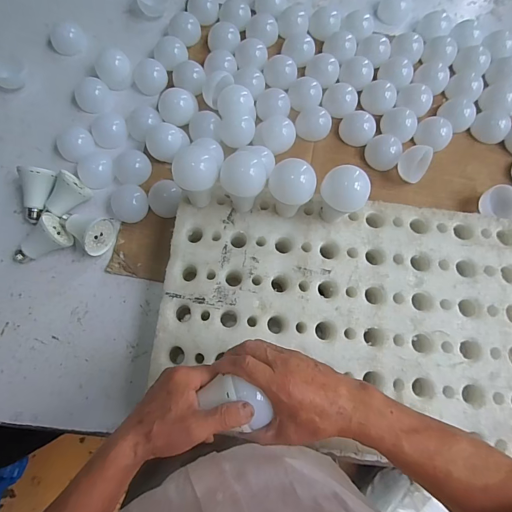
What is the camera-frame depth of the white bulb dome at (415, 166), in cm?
64.4
